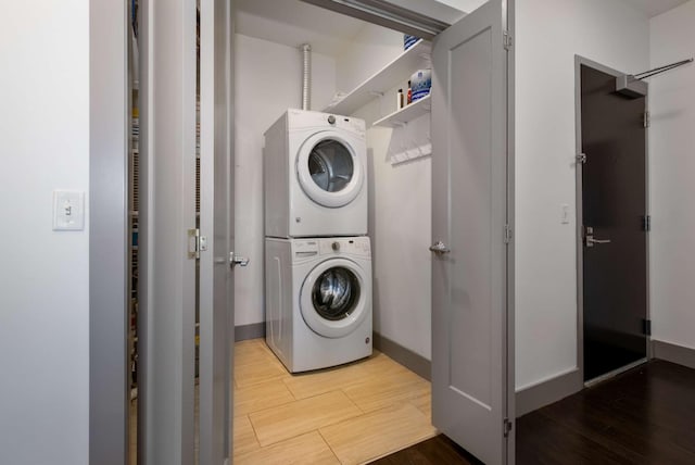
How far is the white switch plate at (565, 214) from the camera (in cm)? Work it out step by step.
Edge pixels: (565, 204), (564, 224)
Physical size ≈ 12.0 cm
Size in pixels = sqrt((565 - 564)^2 + (224 - 204)^2) = 20 px
Focal length ≈ 310 px
Distance = focal length * physical size / size in pixels = 310 * 12.0 / 20 = 186.0 cm
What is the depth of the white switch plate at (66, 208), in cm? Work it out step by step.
Edge pixels: (68, 190), (68, 231)
Physical size ≈ 10.7 cm
Size in pixels = 231 - 190 = 41 px
Distance = focal length * physical size / size in pixels = 310 * 10.7 / 41 = 80.9 cm
